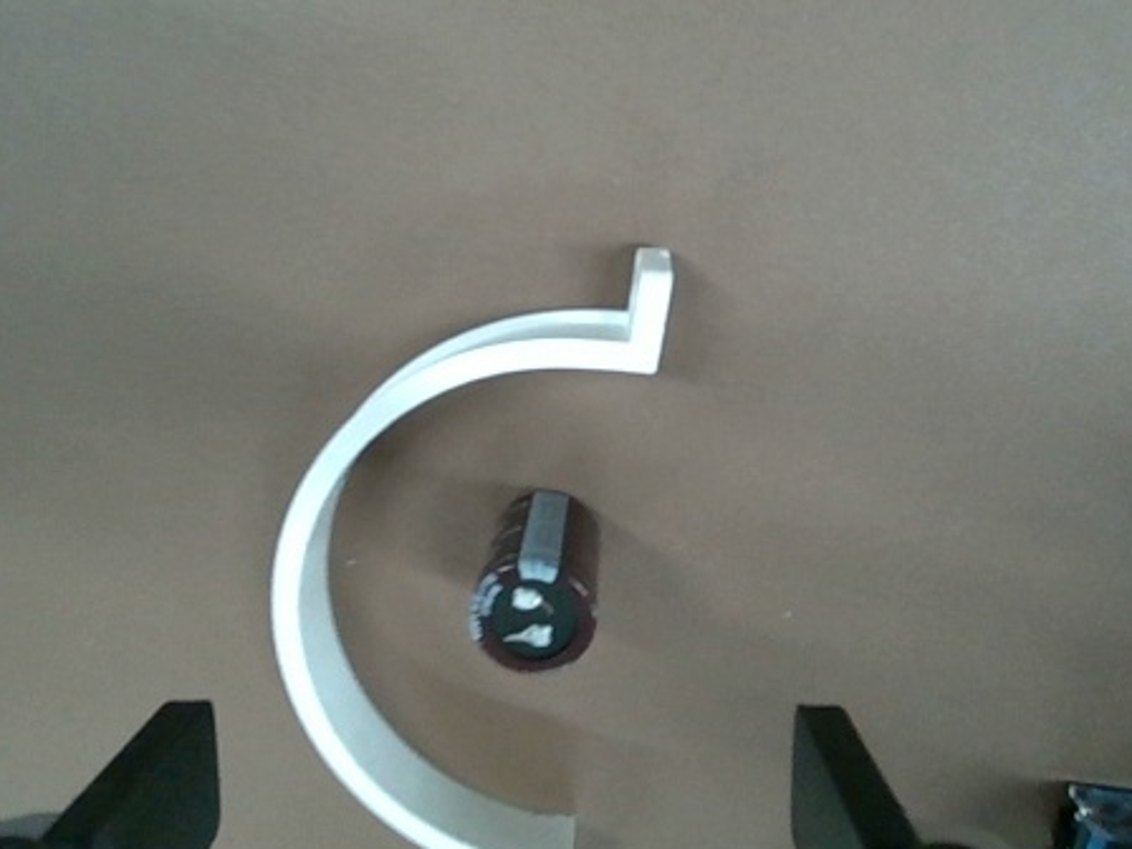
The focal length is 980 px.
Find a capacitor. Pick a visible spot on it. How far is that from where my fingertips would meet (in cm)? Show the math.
Where the fingertips would meet: pixel (505, 760), depth: about 16.4 cm
Capacitor: pixel (534, 612), depth: about 22.6 cm
Forward = object depth - fingertip depth = 22.6 - 16.4 = 6.2 cm
Right of the fingertips: about 0.3 cm
Down from the fingertips: about -1.1 cm
Straight-line distance = sqrt(forward^2 + right^2 + down^2) = sqrt(6.2^2 + 0.3^2 + (-1.1)^2) = 6.3 cm
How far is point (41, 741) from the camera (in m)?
0.301
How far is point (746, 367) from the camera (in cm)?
25.6
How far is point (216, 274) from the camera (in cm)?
25.8
